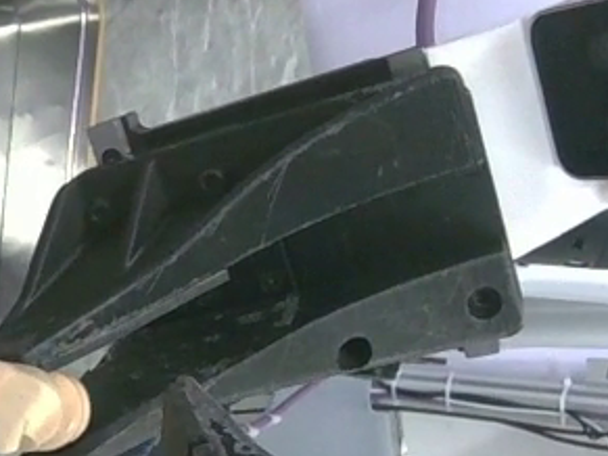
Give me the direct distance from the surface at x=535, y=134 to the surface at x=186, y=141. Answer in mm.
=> 85 millimeters
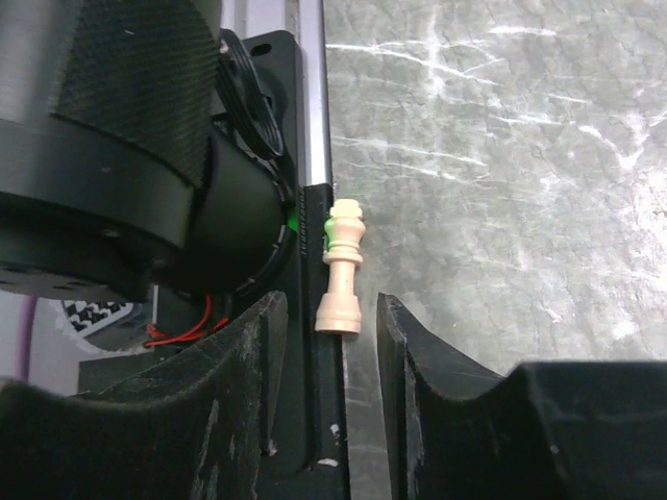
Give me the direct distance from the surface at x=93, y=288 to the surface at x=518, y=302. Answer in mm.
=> 140 millimeters
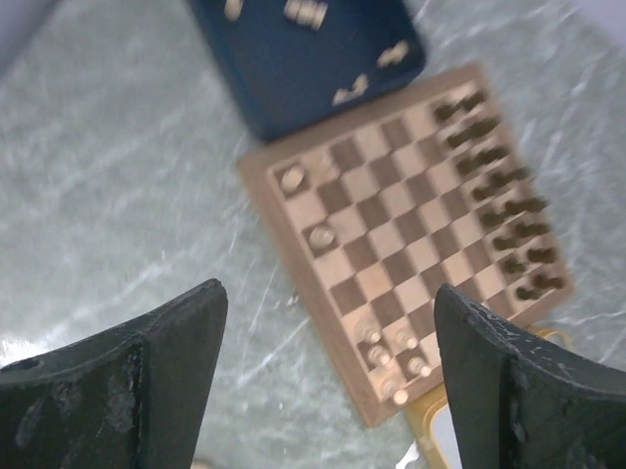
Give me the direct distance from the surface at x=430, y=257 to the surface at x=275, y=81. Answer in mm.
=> 235 millimeters
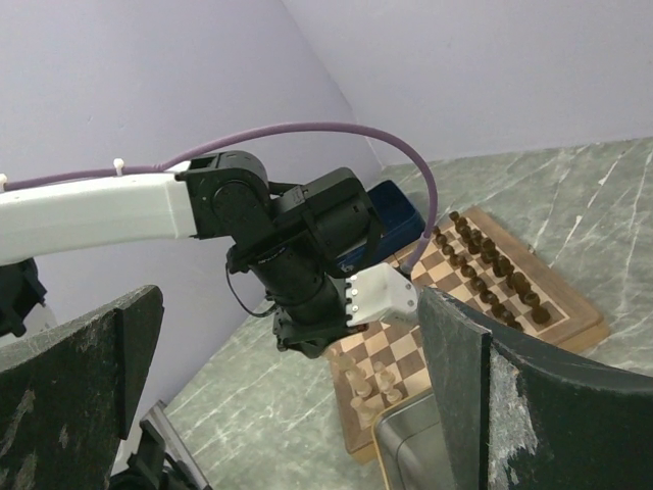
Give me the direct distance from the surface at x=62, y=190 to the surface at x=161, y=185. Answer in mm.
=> 80 millimeters
